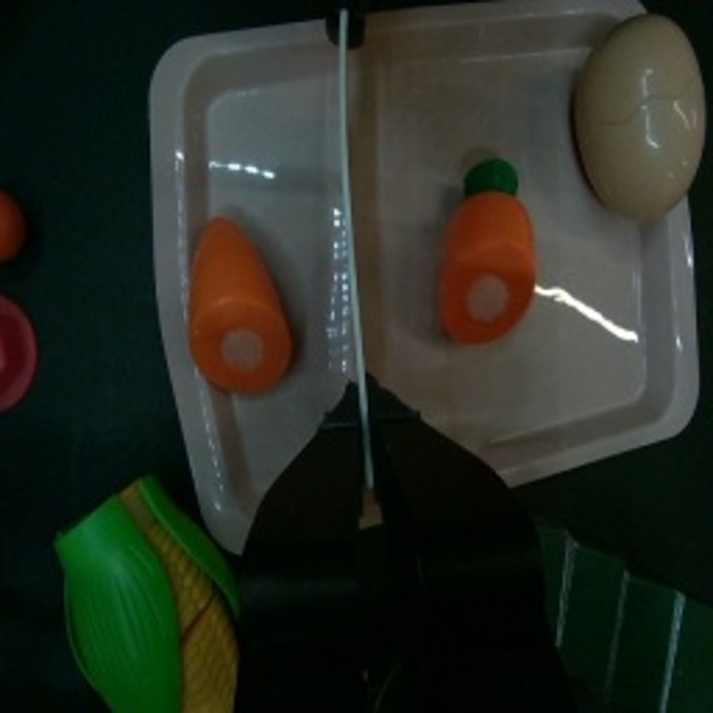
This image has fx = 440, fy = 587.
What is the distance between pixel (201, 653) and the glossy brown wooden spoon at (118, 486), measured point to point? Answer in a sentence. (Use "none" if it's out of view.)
none
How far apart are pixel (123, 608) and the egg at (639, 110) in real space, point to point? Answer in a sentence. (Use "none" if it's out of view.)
The estimated distance from the egg at (639, 110) to pixel (123, 608) is 8.6 inches.
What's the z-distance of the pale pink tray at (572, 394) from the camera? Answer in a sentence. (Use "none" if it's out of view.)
The camera sees the pale pink tray at (572, 394) at a depth of 7.7 inches.
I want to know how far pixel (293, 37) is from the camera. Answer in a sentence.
In camera coordinates, pixel (293, 37) has a depth of 6.6 inches.
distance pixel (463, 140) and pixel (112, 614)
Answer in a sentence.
The distance of pixel (463, 140) from pixel (112, 614) is about 7.1 inches.
